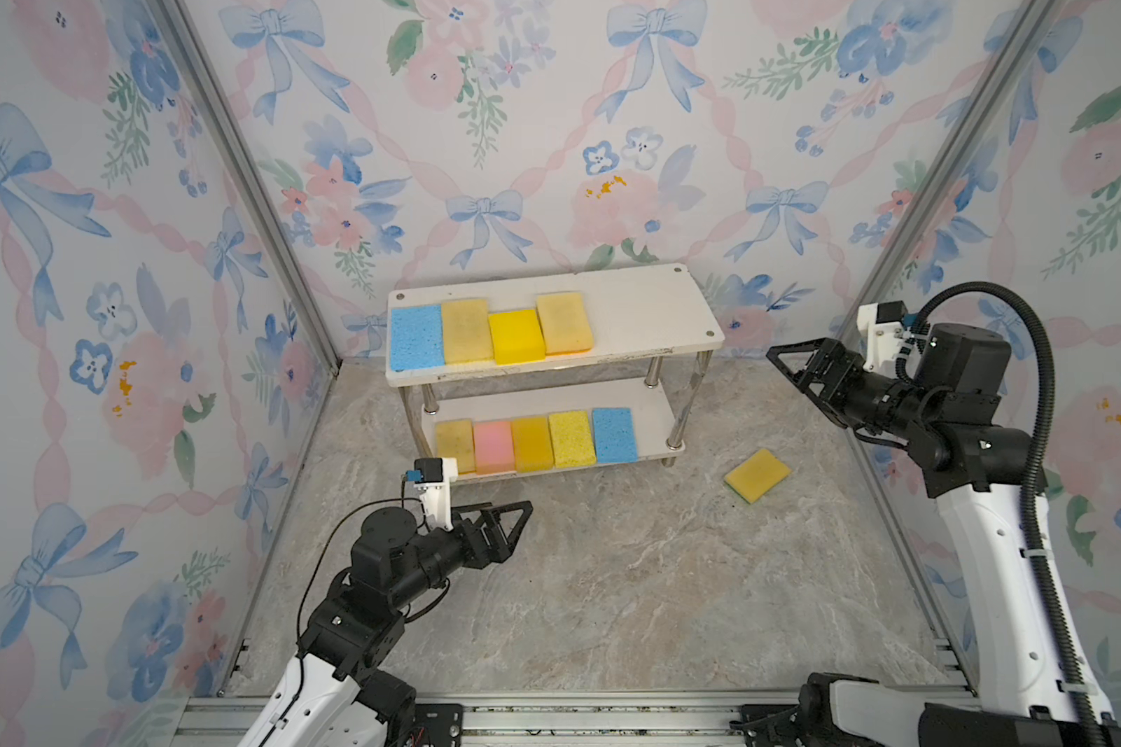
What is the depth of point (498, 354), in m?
0.738
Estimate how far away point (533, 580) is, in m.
0.903
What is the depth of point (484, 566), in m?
0.629
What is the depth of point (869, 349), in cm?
60.0
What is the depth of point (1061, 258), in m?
0.708
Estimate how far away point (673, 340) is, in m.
0.782
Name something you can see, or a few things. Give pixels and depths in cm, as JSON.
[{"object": "upper blue sponge", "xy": [613, 427], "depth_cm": 101.5}, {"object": "lower blue sponge", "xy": [416, 332], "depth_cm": 76.6}, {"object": "yellow sponge beside pink", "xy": [573, 445], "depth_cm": 98.6}, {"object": "yellow sponge under blue", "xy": [468, 322], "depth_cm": 77.2}, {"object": "yellow sponge", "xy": [565, 327], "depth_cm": 76.9}, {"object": "yellow sponge", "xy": [533, 449], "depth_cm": 97.0}]
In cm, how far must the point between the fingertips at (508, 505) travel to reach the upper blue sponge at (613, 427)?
35.9
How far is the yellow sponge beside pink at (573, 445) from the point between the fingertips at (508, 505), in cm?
29.1
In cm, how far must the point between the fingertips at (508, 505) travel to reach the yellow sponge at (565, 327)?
27.0
